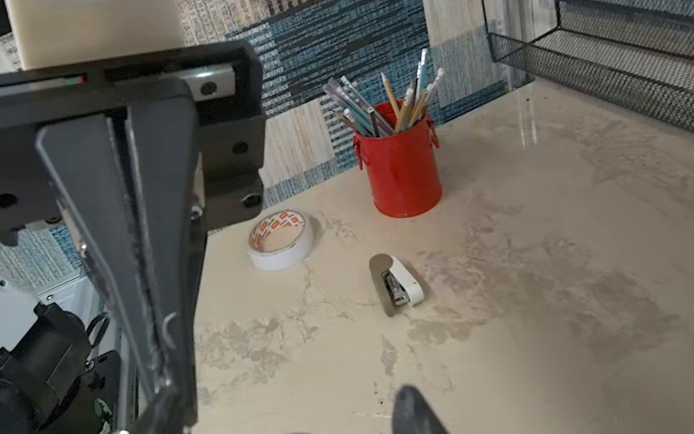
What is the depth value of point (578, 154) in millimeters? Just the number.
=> 639
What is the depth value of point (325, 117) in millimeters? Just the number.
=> 768
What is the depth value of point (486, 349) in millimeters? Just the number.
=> 463
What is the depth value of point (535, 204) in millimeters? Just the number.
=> 587
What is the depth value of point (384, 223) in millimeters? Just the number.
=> 629
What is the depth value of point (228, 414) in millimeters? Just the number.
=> 476
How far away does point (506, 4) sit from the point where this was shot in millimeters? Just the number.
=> 773
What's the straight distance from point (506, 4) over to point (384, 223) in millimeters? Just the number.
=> 425
